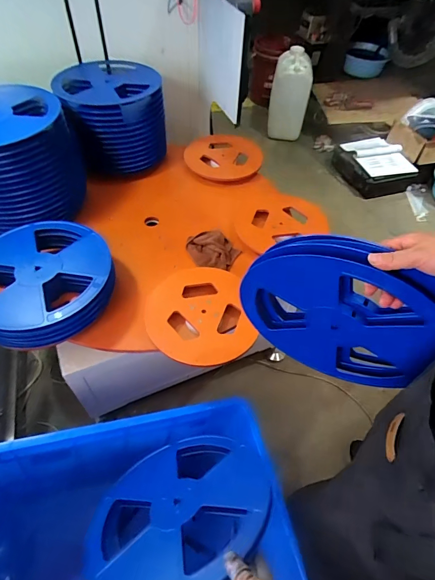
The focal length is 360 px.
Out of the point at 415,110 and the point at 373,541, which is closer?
the point at 373,541

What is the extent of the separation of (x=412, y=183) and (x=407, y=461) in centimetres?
210.3

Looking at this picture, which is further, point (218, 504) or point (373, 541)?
point (218, 504)

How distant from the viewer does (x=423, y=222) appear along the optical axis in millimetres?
1947

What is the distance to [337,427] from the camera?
119.4 cm

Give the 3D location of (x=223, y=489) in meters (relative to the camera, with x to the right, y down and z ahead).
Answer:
(0.011, 0.347, 0.625)

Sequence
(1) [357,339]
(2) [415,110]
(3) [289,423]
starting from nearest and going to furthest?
(1) [357,339] → (3) [289,423] → (2) [415,110]

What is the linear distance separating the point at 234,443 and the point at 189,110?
1330mm

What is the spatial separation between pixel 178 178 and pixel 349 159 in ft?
4.081

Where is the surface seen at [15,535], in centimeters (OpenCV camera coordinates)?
(-50.9, 61.8, 90.5)

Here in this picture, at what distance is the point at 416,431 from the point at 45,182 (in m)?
1.032

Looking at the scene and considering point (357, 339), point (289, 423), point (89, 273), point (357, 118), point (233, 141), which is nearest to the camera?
point (357, 339)

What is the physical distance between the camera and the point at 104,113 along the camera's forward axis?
1075 millimetres

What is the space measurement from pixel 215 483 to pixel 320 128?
91.32 inches

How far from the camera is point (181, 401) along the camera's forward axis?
124.9 cm

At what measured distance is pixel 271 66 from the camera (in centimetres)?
251.4

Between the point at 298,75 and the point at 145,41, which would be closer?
the point at 145,41

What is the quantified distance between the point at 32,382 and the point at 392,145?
218.3 cm

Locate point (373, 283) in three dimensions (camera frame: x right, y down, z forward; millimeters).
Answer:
(194, -8, 447)

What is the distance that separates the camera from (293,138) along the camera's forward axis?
246.8 centimetres

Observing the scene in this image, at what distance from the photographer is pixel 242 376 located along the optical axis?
1317mm

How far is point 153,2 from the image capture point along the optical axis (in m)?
1.185

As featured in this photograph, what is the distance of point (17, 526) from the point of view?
917mm
